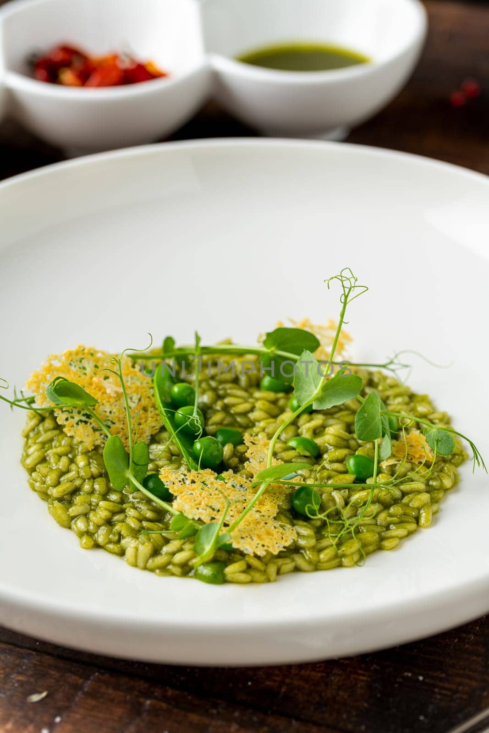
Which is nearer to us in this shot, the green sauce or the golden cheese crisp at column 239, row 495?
the golden cheese crisp

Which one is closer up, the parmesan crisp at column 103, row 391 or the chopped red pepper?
the parmesan crisp

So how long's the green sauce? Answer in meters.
0.065m

